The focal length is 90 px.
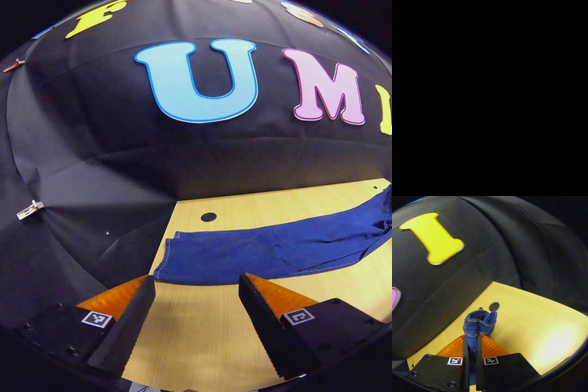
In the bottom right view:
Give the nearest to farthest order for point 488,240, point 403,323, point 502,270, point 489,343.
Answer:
point 489,343 → point 403,323 → point 488,240 → point 502,270

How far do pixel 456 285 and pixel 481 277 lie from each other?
0.530ft

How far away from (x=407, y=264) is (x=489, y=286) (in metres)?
0.47

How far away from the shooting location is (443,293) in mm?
339

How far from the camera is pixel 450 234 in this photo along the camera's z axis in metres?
0.25

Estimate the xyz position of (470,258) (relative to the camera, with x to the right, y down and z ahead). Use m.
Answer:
(-0.083, -0.190, 0.374)

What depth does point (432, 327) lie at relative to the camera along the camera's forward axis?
354 mm

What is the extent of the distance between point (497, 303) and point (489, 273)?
215 millimetres

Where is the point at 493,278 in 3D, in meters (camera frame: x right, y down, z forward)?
(0.027, -0.114, 0.569)

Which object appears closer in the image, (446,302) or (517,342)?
(517,342)

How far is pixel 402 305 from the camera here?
20.1cm

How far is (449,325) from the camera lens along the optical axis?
435mm

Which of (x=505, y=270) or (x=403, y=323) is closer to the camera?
(x=403, y=323)

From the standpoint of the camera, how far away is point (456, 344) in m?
0.09

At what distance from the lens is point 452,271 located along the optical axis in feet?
1.08

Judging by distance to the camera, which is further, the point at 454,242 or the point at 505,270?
the point at 505,270

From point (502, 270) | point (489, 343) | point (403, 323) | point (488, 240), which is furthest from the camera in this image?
point (502, 270)

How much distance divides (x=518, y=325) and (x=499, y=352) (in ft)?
0.84

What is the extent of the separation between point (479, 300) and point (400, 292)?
408 mm

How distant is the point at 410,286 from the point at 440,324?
0.29m

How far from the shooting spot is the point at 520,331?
28.4 cm

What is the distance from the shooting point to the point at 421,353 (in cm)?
30.5

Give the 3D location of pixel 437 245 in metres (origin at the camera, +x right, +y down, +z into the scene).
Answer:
(-0.181, -0.211, 0.233)
